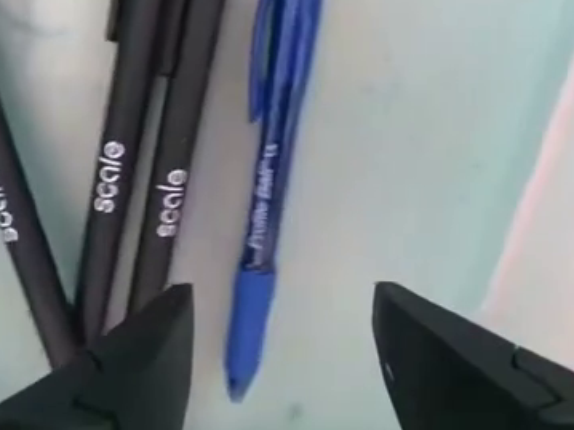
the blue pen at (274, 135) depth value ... 13 centimetres.
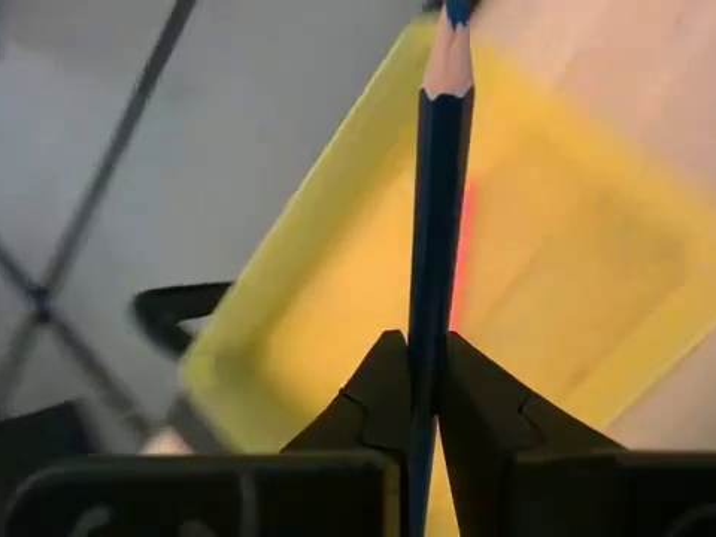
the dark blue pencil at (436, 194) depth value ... 8 centimetres.
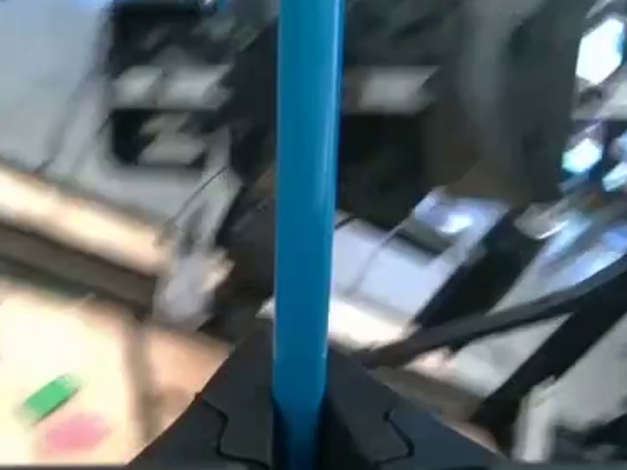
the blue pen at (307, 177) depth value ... 7 centimetres.
